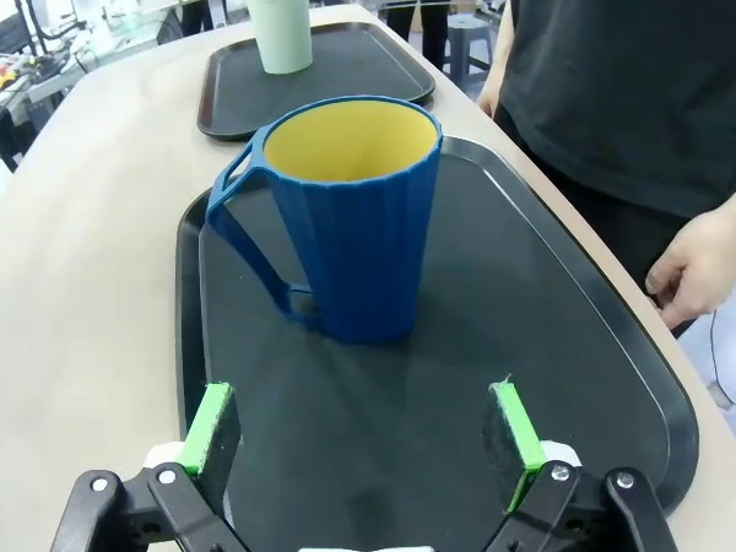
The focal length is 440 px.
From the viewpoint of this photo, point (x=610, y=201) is 0.385 metres away.
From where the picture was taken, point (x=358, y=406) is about 0.227 metres away.
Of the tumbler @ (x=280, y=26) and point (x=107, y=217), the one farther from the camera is the tumbler @ (x=280, y=26).
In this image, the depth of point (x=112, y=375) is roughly 0.249 metres.
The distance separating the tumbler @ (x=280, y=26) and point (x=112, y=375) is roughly 0.446 metres.
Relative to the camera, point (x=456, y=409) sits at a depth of 0.222 metres.
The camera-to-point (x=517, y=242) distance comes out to 0.302 metres.
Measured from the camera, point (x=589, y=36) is 0.321 metres away.
